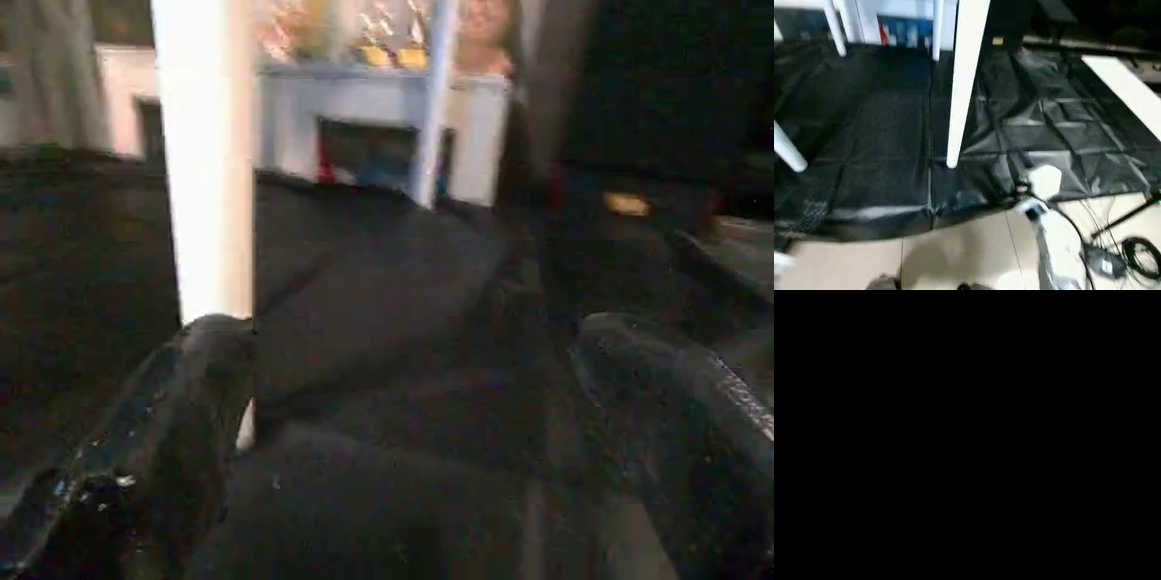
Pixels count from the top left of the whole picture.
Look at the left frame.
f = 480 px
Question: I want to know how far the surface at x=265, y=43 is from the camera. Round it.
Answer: about 96 cm

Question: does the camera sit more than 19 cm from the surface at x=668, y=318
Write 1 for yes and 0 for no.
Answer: 1

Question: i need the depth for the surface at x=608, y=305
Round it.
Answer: about 41 cm

